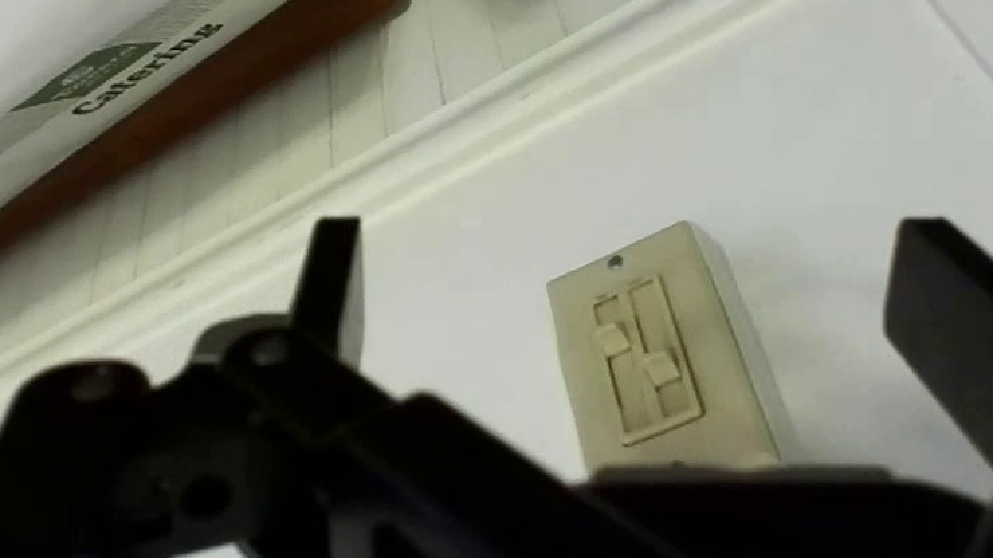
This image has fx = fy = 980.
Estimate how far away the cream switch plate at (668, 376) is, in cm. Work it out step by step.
True size: about 7.5 cm
Opposite edges: (567, 382), (753, 337)
Size in pixels = sqrt((753 - 567)^2 + (382 - 337)^2) = 191 px
Depth = focal length * true size / size in pixels = 980 * 7.5 / 191 = 38.5 cm
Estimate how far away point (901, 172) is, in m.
0.418
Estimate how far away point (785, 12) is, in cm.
51.0
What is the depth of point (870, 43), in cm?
46.7
